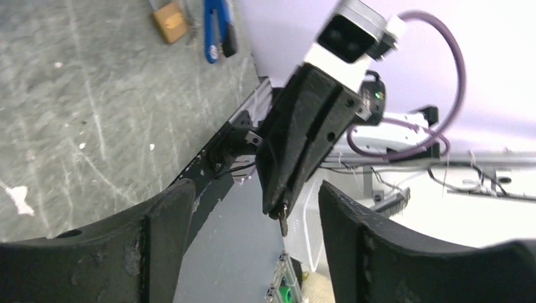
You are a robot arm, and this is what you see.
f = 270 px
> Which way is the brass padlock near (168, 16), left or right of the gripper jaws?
left
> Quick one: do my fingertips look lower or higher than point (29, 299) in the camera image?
higher
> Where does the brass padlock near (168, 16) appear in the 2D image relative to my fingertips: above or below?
above
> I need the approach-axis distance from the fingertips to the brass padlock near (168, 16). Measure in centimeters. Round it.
about 37cm
